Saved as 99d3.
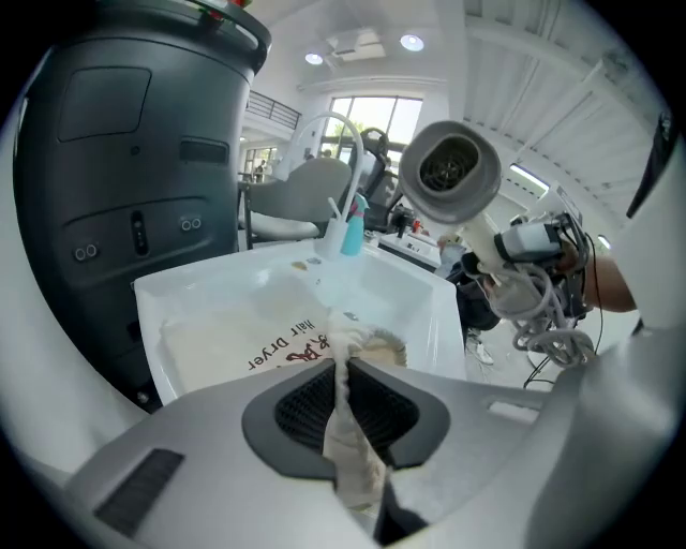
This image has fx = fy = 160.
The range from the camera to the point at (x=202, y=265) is 9.4 inches.
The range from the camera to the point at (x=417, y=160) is 3.3 inches.
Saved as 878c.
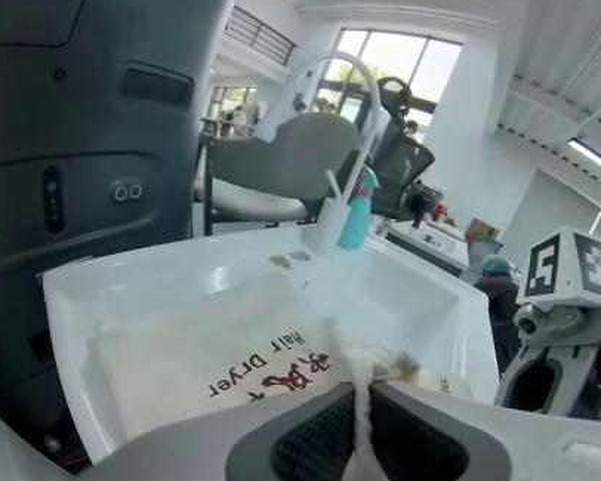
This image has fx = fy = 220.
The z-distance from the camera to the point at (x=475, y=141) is 130.6 inches.
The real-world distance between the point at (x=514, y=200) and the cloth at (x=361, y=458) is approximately 187.9 inches.
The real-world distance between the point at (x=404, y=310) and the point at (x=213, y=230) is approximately 24.8 inches.
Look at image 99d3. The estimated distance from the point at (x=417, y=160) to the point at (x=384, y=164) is 53.4 inches.
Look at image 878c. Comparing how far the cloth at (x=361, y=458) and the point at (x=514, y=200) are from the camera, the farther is the point at (x=514, y=200).
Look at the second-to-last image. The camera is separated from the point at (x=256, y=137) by 162.7 inches.
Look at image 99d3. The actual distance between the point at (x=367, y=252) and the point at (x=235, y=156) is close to 20.8 inches.
